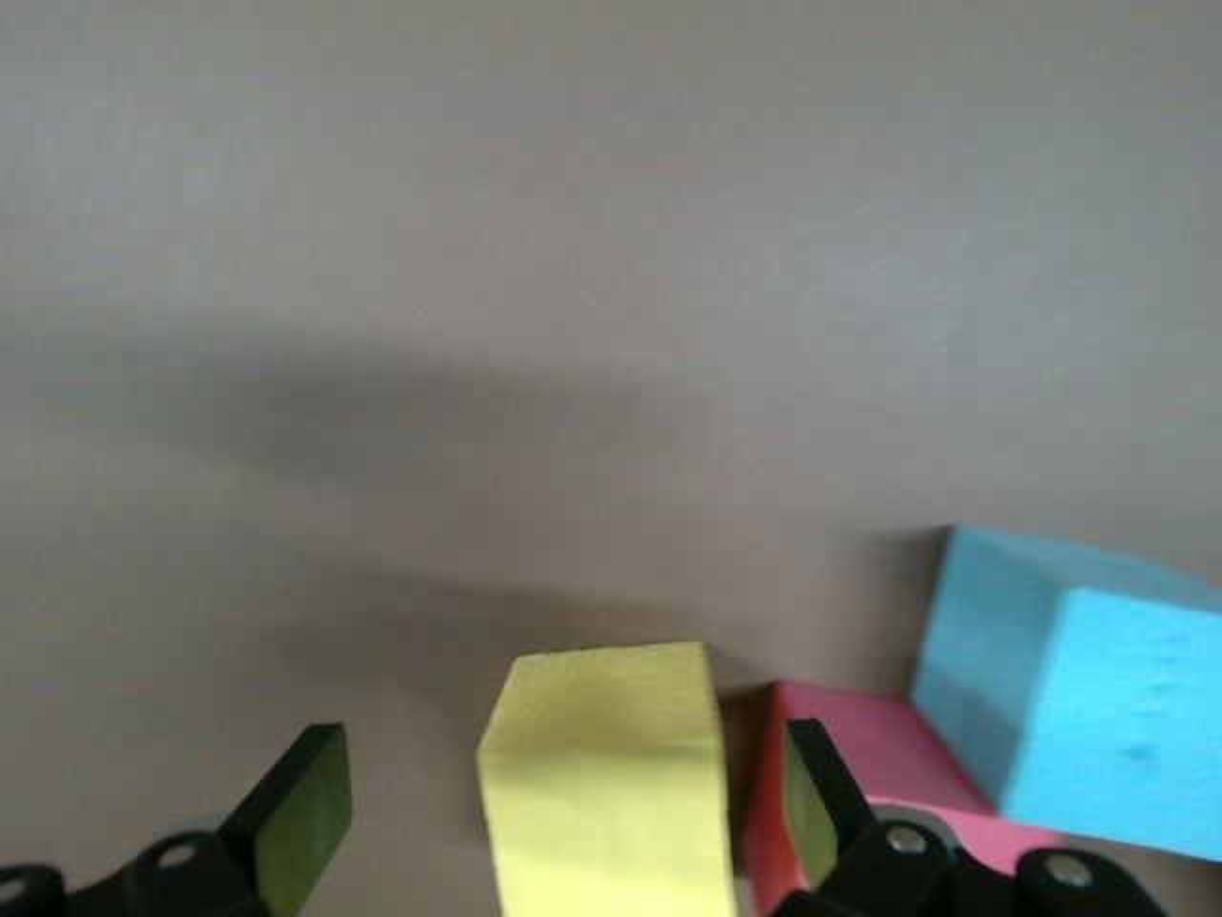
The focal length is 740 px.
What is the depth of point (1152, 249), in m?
0.208
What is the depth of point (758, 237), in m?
0.212
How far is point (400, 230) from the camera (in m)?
0.215
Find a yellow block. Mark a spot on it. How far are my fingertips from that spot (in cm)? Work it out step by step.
Where the fingertips would meet: pixel (567, 730), depth ~ 16.4 cm
Yellow block: pixel (608, 784), depth ~ 16.5 cm
Ahead = object depth - fingertip depth = 16.5 - 16.4 = 0.1 cm
Right of the fingertips ~ 0.9 cm
Down from the fingertips ~ 1.3 cm
Distance = sqrt(ahead**2 + right**2 + down**2) = sqrt(0.1**2 + 0.9**2 + 1.3**2) = 1.6 cm
